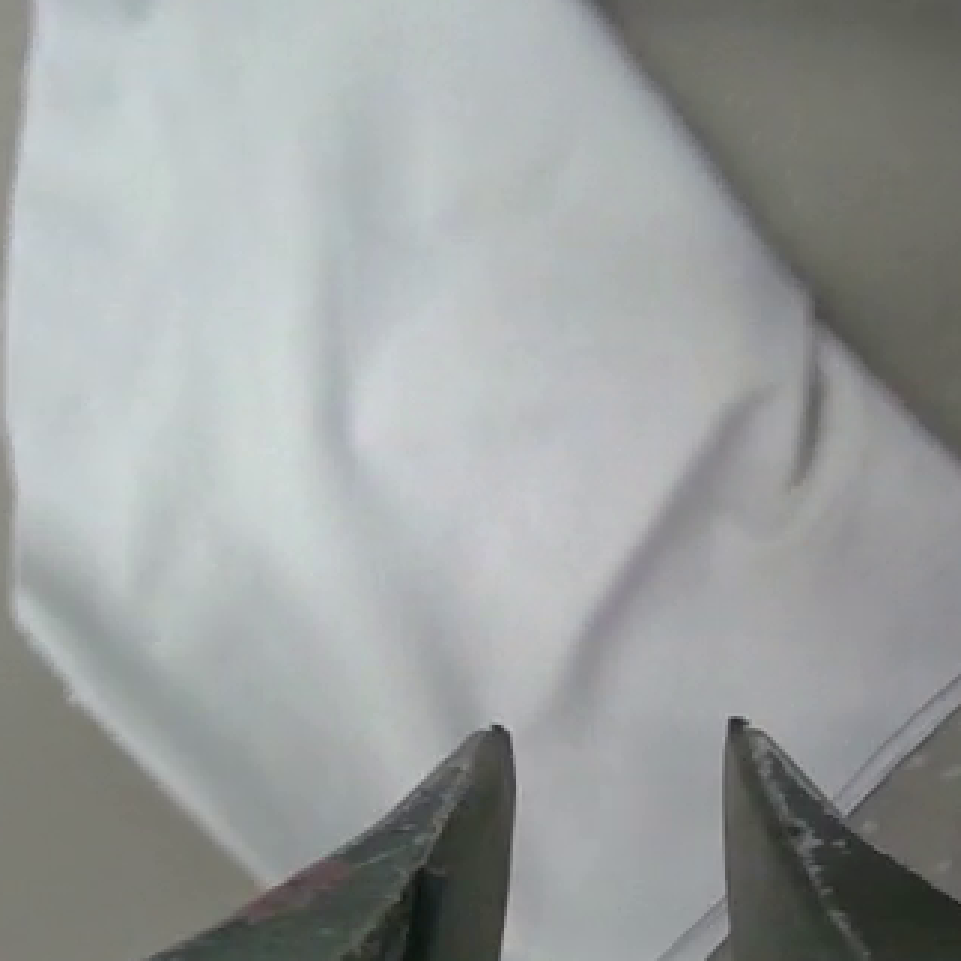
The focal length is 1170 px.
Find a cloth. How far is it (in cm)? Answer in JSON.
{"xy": [431, 416], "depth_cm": 21.5}
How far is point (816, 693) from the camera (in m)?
0.215
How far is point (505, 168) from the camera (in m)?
0.209
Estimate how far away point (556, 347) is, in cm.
21.2
